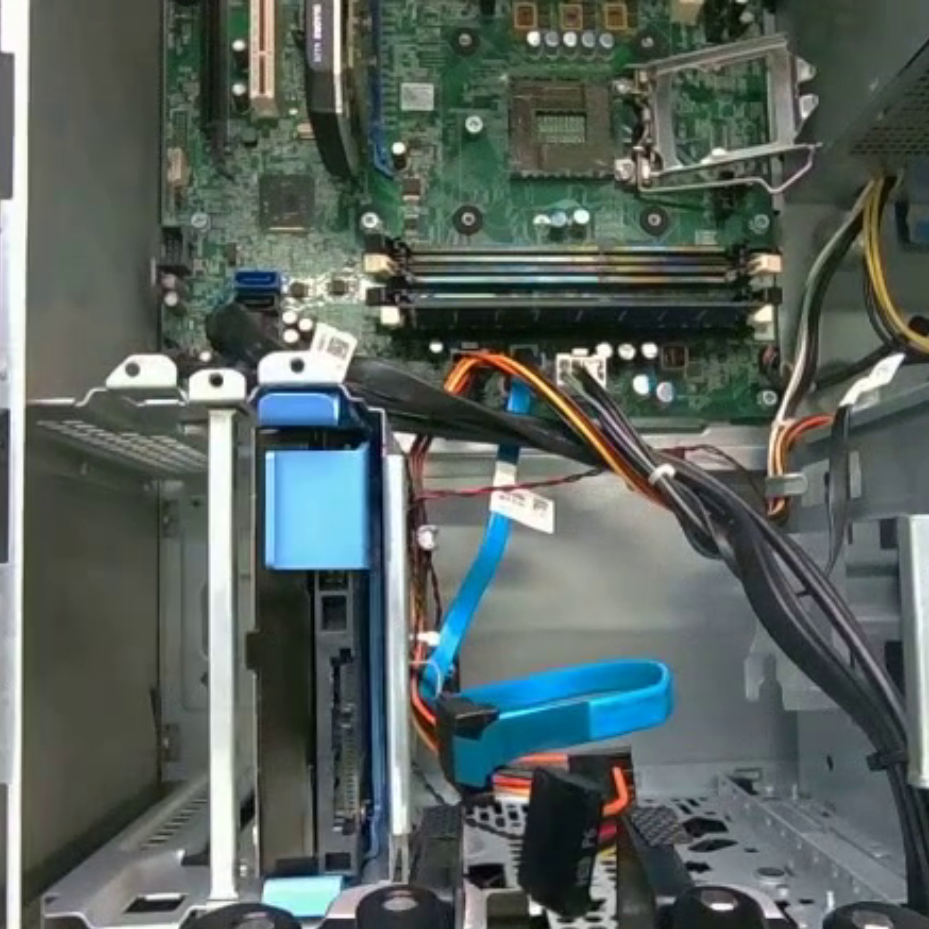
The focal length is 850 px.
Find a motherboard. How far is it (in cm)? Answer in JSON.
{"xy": [398, 171], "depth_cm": 33.4}
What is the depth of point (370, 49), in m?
0.302
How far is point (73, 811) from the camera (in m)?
0.236
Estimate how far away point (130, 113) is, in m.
0.298
